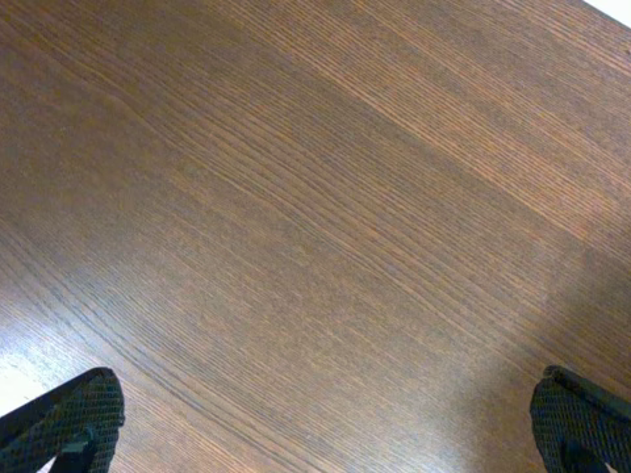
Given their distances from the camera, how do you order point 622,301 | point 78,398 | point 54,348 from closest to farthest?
point 78,398, point 622,301, point 54,348

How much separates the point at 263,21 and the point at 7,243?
0.27 metres

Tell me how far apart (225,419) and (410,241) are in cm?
19.7

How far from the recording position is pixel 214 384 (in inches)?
13.05

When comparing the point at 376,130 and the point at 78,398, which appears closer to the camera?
the point at 78,398

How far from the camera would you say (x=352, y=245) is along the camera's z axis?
1.063ft

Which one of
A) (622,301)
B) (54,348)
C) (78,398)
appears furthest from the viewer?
(54,348)

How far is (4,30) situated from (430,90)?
1.140 ft

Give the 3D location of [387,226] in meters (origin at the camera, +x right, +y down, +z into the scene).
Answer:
(0.054, -0.007, 0.322)

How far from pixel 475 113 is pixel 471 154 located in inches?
1.24

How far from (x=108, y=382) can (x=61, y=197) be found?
30.8 centimetres

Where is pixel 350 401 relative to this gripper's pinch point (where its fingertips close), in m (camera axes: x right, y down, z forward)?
(0.023, 0.091, 0.226)

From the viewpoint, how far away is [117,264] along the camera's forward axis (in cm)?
34.2

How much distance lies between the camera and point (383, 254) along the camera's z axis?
32.2cm

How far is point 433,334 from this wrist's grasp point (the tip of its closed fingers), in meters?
0.24

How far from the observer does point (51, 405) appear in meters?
0.07

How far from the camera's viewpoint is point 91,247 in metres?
0.34

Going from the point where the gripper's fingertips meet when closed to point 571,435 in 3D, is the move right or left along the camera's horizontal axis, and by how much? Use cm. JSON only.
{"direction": "right", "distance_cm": 4.6}

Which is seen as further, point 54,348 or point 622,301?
point 54,348

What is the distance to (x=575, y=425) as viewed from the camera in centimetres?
7.8

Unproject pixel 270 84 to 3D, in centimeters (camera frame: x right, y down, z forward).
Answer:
(-3.5, -11.8, 33.4)

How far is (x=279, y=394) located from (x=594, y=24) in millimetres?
370

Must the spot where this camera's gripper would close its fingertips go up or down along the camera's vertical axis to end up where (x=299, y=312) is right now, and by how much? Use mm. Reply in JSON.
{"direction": "down", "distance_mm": 24}

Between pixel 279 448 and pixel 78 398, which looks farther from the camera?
pixel 279 448

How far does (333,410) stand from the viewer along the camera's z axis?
322 millimetres

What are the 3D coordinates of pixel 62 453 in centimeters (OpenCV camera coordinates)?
(-4.5, 3.9, 7.8)

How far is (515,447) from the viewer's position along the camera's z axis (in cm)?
30.8
